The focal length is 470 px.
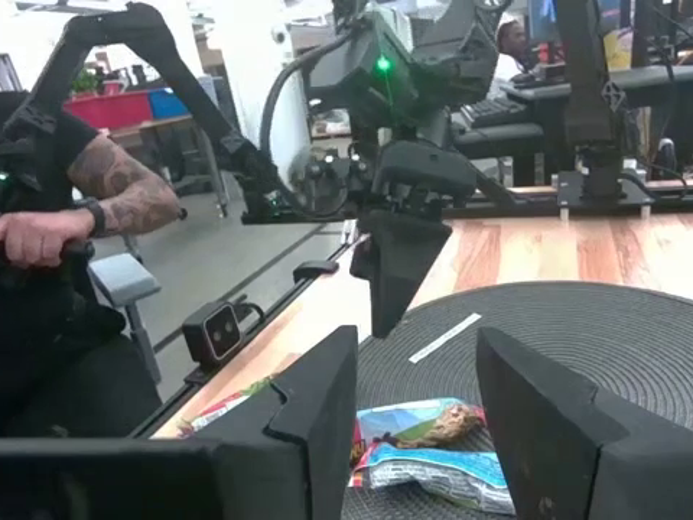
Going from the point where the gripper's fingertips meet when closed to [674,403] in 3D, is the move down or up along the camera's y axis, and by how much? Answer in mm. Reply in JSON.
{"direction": "down", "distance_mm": 80}

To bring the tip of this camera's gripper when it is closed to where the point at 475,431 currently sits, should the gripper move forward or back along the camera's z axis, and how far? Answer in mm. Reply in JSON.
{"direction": "forward", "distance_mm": 199}

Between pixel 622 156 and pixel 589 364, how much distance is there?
420 millimetres

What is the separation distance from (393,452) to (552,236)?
46.5cm

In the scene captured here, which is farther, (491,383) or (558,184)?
(558,184)

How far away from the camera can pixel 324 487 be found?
0.237 feet

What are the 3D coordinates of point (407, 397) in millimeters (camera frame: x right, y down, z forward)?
(48, 107, 363)

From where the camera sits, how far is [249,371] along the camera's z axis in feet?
1.428

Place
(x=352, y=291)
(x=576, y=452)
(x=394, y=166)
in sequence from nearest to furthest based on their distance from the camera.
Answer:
1. (x=576, y=452)
2. (x=394, y=166)
3. (x=352, y=291)

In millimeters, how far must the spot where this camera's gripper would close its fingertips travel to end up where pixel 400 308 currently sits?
231

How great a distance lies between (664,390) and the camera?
12.60 inches

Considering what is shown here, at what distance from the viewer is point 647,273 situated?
49.3 cm

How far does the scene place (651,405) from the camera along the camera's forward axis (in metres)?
0.309

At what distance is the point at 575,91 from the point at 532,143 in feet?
2.566

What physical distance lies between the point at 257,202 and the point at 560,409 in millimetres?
916

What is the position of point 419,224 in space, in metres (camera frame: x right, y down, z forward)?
(0.052, -0.025, 0.332)

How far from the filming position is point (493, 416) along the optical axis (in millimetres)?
93

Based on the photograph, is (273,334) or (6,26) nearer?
(273,334)

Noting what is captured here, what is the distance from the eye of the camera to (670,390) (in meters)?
0.319

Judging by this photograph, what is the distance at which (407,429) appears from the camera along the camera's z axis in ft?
0.975

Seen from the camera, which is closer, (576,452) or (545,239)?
(576,452)

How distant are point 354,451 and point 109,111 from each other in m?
3.247

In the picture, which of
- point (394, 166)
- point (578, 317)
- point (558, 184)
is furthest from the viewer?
point (558, 184)

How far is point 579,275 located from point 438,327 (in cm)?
19.0

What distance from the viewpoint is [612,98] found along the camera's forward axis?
0.597 meters

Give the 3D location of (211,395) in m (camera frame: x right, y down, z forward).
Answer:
(-0.115, 0.116, 0.410)

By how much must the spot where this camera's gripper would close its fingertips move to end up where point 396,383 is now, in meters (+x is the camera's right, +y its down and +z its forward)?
(0.024, 0.082, 0.273)
